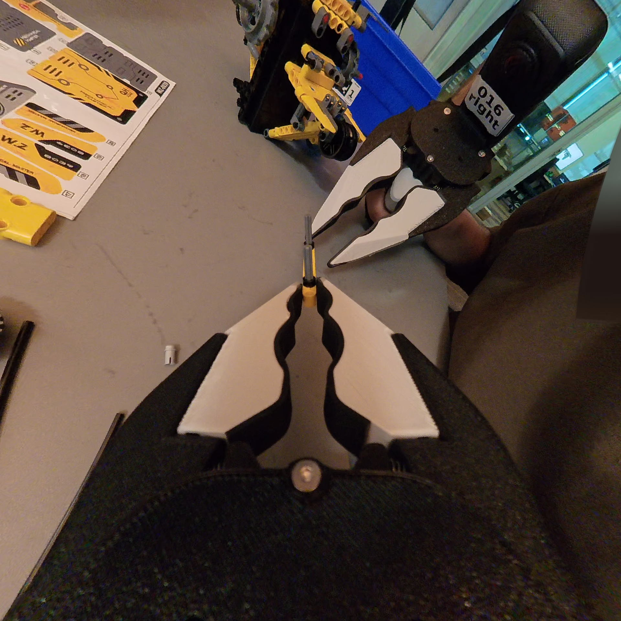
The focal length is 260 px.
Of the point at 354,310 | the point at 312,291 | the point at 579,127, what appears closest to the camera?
the point at 354,310

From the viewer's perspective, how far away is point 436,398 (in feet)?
0.237

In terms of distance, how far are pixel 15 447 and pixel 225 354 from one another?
0.092m

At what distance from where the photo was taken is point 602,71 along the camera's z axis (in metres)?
3.581

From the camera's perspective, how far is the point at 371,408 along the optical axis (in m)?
0.069

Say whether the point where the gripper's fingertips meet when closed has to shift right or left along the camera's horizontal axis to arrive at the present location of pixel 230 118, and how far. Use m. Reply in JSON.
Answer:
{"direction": "left", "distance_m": 0.082}

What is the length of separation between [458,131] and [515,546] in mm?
258

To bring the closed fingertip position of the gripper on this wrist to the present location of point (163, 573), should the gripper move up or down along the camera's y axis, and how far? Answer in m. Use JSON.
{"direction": "down", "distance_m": 0.055}

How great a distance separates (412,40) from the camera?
4.493 metres

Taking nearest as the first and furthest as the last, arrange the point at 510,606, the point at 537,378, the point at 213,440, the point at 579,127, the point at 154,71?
the point at 510,606, the point at 213,440, the point at 537,378, the point at 154,71, the point at 579,127

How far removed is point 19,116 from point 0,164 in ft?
0.135

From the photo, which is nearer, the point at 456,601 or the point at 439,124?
the point at 456,601

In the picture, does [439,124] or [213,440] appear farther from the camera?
[439,124]

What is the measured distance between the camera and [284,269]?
21.6cm

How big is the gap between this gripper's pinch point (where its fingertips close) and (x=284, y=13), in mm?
231

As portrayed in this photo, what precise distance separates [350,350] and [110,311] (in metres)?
0.127

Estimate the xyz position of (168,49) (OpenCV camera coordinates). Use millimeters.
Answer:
(-142, -262, 261)

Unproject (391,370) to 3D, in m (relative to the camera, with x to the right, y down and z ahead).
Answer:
(0.025, 0.019, 0.081)

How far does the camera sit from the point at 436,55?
13.794 feet

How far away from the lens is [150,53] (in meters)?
0.244

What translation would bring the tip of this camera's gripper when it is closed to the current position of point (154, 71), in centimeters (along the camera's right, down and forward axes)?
(-14.1, -20.1, 8.2)

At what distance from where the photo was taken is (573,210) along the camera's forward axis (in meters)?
0.268

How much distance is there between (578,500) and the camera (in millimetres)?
150

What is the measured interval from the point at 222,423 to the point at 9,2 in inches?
13.08

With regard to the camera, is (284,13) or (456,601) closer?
(456,601)

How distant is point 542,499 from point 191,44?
512 mm

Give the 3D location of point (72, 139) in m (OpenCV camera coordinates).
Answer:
(-0.151, -0.108, 0.165)
